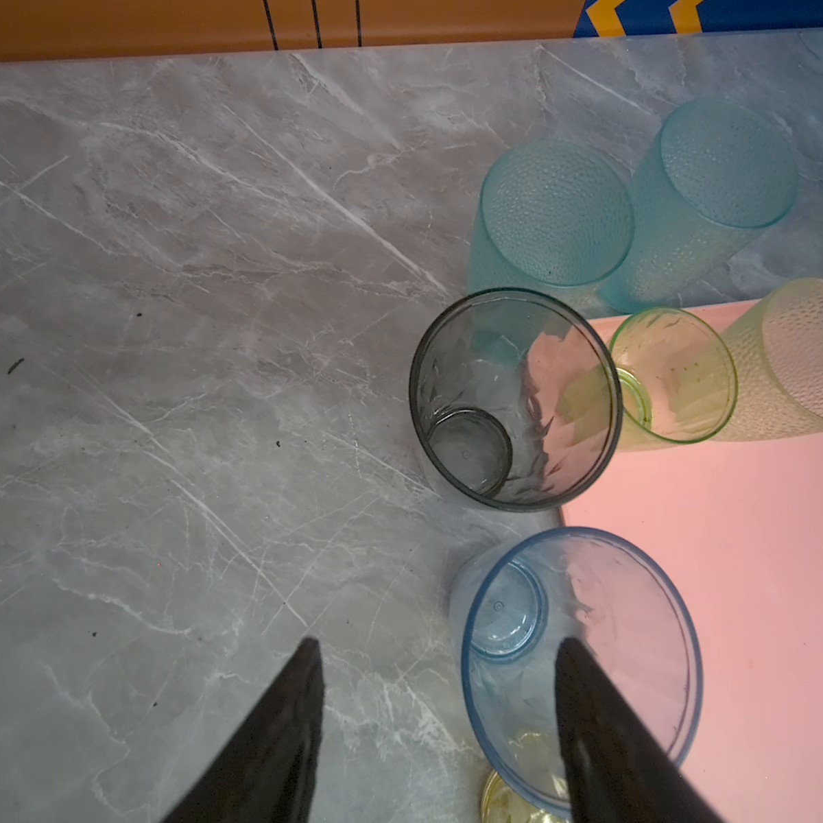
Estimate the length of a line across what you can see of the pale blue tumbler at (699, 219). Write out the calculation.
True size: about 6.9 cm
Edges: (632, 179), (743, 246)
Size in the image = sqrt((743 - 632)^2 + (246 - 179)^2) = 130 px
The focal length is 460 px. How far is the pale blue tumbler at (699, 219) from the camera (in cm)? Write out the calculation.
Depth = focal length * true size / size in the image = 460 * 6.9 / 130 = 24.4 cm
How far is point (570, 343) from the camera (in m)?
0.197
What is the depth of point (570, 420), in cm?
21.8
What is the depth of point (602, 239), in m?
0.228
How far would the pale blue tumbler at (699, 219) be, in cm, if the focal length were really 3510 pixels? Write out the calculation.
Depth = focal length * true size / size in the image = 3510 * 6.9 / 130 = 186.3 cm
